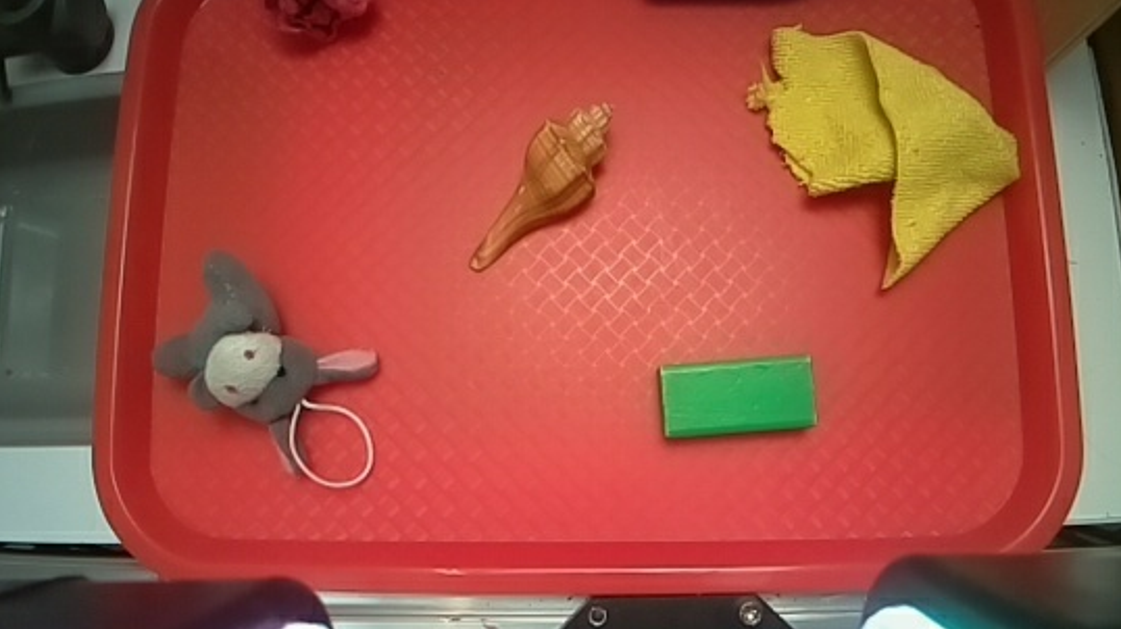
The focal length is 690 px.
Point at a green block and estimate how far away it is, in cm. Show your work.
Pixel: (736, 398)
Endpoints: (660, 403), (814, 392)
Size in pixels = sqrt((814 - 660)**2 + (403 - 392)**2) = 154 px
True size ~ 6.2 cm
Distance = focal length * true size / size in pixels = 690 * 6.2 / 154 = 27.8 cm
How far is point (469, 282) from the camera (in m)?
0.294
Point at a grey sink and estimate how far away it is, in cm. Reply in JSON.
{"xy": [7, 261], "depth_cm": 31.0}
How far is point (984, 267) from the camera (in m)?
0.289
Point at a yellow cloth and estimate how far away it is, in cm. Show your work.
Pixel: (882, 132)
Endpoints: (788, 28), (958, 222)
Size in pixels = sqrt((958 - 788)**2 + (222 - 28)**2) = 258 px
True size ~ 11.1 cm
Distance = focal length * true size / size in pixels = 690 * 11.1 / 258 = 29.7 cm
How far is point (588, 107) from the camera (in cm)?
30.0
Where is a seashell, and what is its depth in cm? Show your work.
Pixel: (544, 184)
Endpoints: (521, 177), (580, 207)
Size in pixels = sqrt((580 - 521)**2 + (207 - 177)**2) = 66 px
True size ~ 2.8 cm
Distance = focal length * true size / size in pixels = 690 * 2.8 / 66 = 29.3 cm
